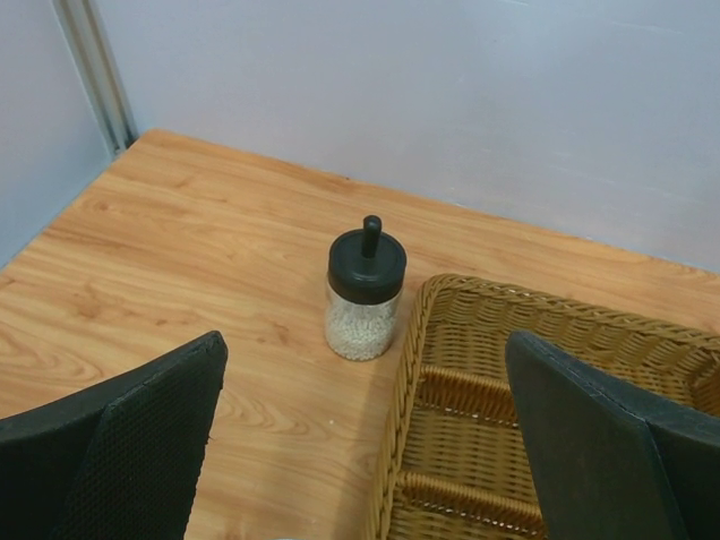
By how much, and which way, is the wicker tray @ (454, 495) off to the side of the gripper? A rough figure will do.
For the wicker tray: 2 inches right.
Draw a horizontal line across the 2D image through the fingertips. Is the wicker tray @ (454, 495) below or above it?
The wicker tray @ (454, 495) appears below the fingertips in the 2D image.
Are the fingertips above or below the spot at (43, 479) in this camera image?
The fingertips appear above the spot at (43, 479) in the camera image.
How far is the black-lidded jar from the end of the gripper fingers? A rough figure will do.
9 inches in a straight line.
